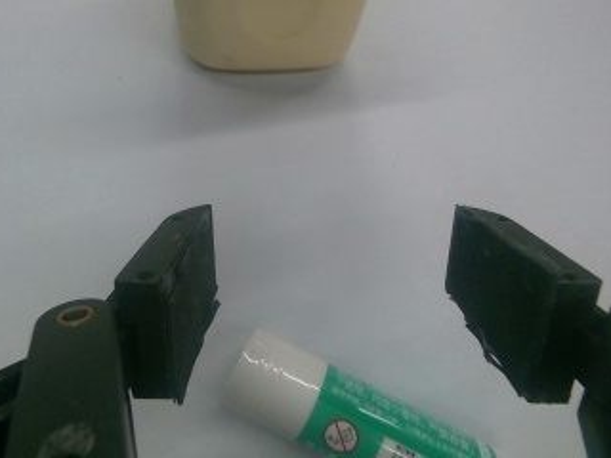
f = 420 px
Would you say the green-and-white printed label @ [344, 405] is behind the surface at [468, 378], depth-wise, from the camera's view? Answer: No
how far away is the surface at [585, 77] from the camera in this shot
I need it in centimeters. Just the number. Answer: 23.6
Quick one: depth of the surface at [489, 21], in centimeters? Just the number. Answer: 24.4
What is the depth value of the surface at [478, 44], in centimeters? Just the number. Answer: 23.4
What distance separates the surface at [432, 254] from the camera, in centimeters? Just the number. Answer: 17.4
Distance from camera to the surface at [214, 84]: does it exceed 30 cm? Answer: No
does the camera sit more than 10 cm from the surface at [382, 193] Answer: Yes
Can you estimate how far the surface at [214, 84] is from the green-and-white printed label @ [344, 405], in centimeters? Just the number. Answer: 15.1
